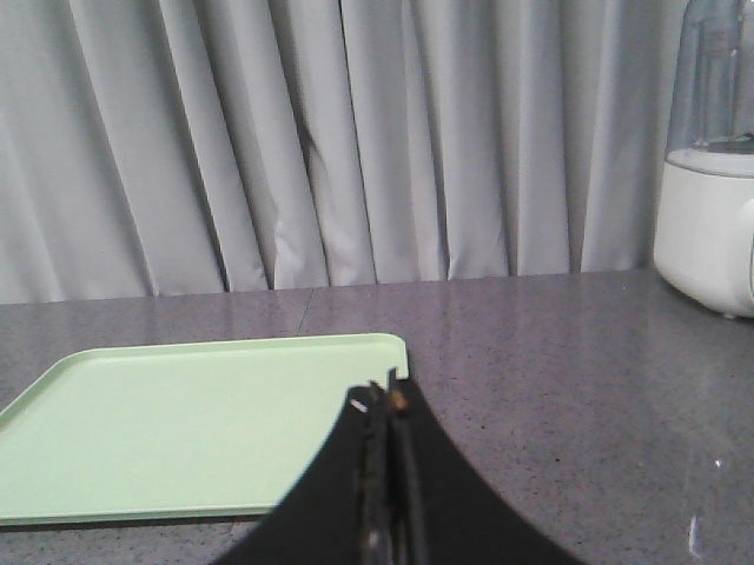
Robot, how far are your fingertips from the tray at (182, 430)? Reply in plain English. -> From the fingertips, the distance to the tray at (182, 430) comes to 436 millimeters.
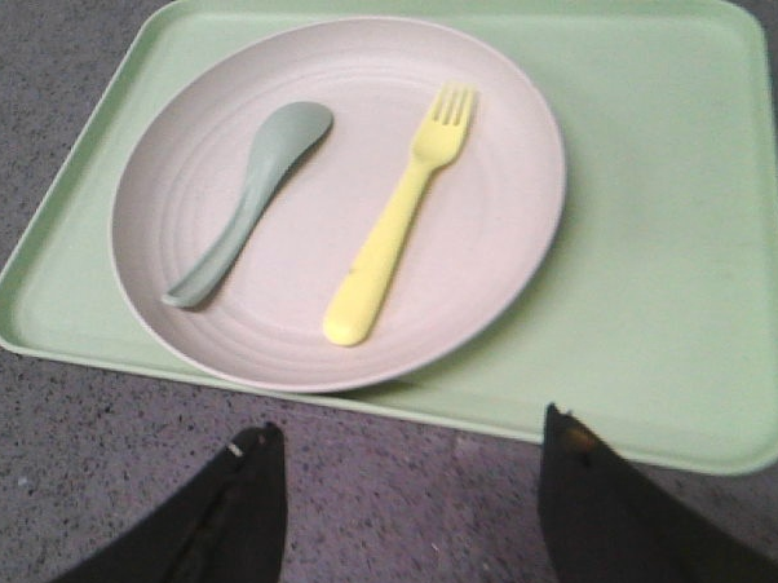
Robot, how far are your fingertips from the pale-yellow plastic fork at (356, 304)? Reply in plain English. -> From the fingertips, the distance to the pale-yellow plastic fork at (356, 304) comes to 188 millimeters.
